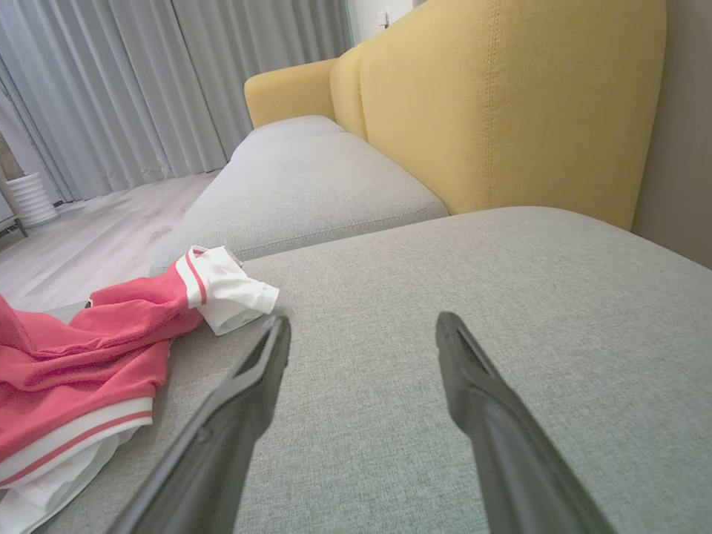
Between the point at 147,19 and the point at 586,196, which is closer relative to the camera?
the point at 586,196

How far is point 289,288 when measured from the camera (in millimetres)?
352

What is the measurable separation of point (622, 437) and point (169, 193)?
10.597ft

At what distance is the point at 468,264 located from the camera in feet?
1.130

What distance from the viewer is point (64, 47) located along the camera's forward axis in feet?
9.762

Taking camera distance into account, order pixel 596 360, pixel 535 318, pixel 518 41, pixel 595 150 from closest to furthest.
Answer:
pixel 596 360
pixel 535 318
pixel 518 41
pixel 595 150

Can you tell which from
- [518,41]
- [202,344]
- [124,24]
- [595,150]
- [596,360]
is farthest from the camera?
[124,24]

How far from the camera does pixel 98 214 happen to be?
2672 mm

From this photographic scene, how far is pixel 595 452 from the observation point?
0.169m

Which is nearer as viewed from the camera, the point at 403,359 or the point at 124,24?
the point at 403,359

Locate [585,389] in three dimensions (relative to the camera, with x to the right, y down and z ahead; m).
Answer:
(0.131, 0.070, 0.201)

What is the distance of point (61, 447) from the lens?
0.186m

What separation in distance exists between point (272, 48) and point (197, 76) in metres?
0.685

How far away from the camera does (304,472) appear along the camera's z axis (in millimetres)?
184

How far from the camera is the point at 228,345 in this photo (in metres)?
0.283

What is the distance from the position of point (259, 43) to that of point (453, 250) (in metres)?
3.535

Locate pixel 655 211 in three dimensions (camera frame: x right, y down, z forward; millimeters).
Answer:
(507, -94, 612)

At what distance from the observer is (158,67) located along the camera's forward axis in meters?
3.149

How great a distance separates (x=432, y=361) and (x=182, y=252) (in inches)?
20.67

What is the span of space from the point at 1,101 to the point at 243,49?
1956 millimetres

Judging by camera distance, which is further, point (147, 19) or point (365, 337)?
point (147, 19)

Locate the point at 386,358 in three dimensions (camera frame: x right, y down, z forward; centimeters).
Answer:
(2.1, 6.3, 24.5)

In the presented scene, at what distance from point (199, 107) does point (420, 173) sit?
3.116 meters
